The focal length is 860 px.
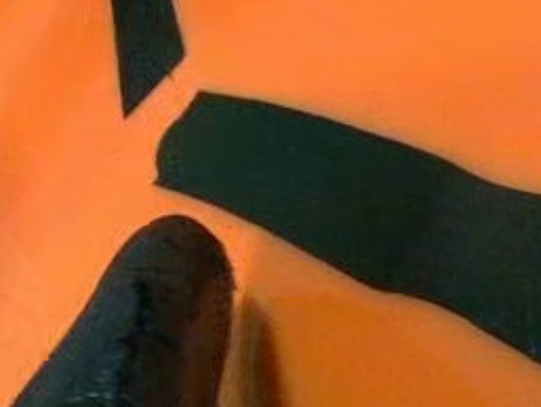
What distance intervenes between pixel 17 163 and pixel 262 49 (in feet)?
0.22

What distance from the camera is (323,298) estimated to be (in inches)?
4.18

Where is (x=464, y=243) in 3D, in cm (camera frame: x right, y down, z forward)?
(2.2, 0.4, 9.4)

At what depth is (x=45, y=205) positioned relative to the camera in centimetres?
16.1

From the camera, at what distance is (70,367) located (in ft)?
0.23

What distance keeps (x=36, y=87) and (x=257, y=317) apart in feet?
0.31

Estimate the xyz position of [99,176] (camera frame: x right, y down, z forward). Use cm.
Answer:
(-3.0, -0.5, 15.3)

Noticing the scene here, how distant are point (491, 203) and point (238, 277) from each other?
0.130 feet

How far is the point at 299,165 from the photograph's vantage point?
0.12 m

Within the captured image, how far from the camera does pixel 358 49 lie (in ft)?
0.39

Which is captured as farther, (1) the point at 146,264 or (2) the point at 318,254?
(2) the point at 318,254

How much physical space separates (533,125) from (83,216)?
0.09 metres

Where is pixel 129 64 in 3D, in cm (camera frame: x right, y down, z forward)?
(-2.6, -2.6, 16.1)

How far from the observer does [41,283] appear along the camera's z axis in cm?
15.2

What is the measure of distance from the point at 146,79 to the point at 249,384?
6.7 centimetres

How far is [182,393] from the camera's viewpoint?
0.07 m

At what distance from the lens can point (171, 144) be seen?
14.2 centimetres

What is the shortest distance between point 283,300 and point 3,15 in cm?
12.9

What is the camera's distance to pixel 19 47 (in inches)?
7.69
